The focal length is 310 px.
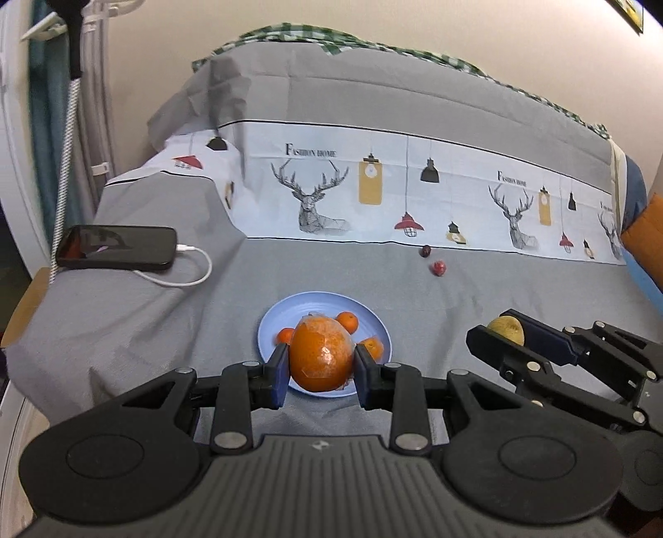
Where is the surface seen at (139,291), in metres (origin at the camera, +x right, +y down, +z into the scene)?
(-0.208, 0.017, 0.304)

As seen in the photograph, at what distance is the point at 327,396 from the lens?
38.8cm

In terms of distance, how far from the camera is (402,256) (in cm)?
68.7

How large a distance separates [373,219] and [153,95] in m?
0.818

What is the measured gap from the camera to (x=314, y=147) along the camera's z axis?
72.7cm

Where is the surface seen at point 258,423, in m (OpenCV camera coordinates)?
(-0.081, 0.182, 0.347)

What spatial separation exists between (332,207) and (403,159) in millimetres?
236

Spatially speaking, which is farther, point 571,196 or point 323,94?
point 571,196

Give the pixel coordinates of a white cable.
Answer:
[184,284]

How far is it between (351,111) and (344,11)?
1.250ft

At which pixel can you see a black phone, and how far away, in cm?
(116, 248), 31.9 cm

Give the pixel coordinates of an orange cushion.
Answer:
(644, 236)

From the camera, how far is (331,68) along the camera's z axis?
658 millimetres

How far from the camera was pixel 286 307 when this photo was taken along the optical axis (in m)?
0.501

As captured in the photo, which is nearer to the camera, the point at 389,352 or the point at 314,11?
the point at 389,352

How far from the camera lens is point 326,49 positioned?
0.641 meters

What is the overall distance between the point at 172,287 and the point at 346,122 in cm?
60.5

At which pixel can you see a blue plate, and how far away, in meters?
[273,323], 0.477 meters

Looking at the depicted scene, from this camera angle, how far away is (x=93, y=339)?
22.6 cm

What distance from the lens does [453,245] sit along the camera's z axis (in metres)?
0.752

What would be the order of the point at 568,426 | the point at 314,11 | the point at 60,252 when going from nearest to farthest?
the point at 568,426
the point at 60,252
the point at 314,11

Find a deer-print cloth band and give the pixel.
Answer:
(414, 199)

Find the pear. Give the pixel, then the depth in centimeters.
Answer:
(506, 330), 15.2 centimeters
